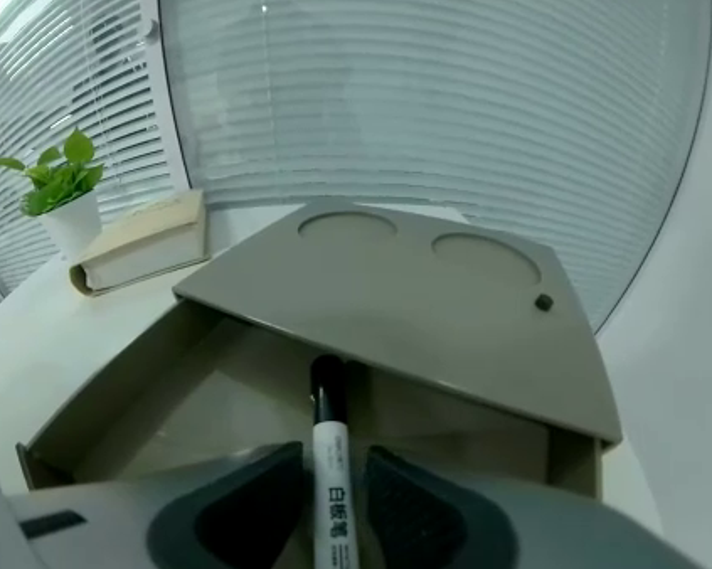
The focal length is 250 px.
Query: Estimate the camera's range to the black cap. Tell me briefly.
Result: Approximately 12.2 cm.
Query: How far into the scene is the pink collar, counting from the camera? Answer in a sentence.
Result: The camera can't see the pink collar from here.
